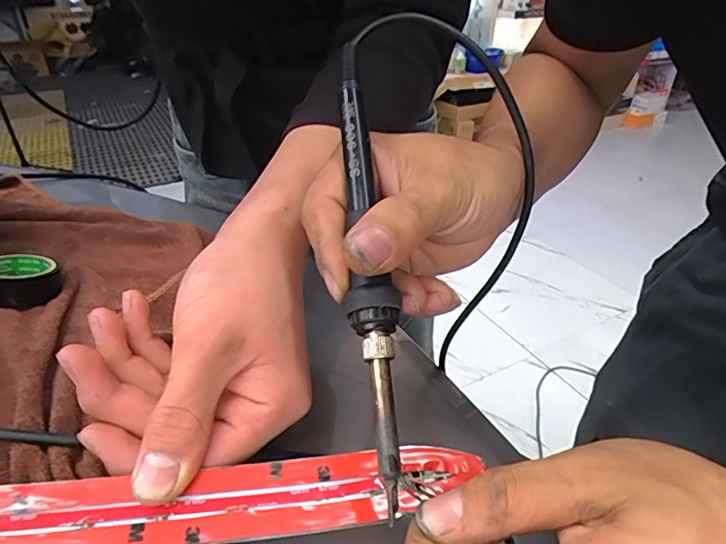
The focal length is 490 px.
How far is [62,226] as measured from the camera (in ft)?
1.339

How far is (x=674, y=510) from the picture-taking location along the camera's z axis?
15.2 centimetres

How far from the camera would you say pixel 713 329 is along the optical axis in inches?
17.19

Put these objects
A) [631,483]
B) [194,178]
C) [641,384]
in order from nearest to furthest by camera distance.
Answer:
[631,483] < [641,384] < [194,178]

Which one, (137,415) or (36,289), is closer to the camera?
(137,415)

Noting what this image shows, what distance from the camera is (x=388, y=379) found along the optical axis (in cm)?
18.9

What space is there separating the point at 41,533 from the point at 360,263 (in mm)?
150

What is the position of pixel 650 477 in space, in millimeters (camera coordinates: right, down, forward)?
(97, 69, 163)

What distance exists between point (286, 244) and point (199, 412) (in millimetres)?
89

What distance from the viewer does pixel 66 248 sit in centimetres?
39.2

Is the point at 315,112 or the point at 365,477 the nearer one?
the point at 365,477

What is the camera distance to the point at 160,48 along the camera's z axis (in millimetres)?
527

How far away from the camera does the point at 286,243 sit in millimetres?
245

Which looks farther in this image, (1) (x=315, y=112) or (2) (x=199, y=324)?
(1) (x=315, y=112)

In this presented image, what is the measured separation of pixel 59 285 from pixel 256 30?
288 millimetres

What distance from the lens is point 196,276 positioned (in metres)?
0.218

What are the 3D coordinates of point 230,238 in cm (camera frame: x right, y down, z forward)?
(-6.3, -1.6, 23.3)

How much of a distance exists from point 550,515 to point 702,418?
394mm

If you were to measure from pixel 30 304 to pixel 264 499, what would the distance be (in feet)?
0.705

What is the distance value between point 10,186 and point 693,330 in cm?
71.1

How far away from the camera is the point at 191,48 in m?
0.493

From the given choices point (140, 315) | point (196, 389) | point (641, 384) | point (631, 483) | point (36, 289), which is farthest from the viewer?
point (641, 384)

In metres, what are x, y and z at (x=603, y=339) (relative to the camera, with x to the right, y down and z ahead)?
(0.899, 0.253, 1.814)
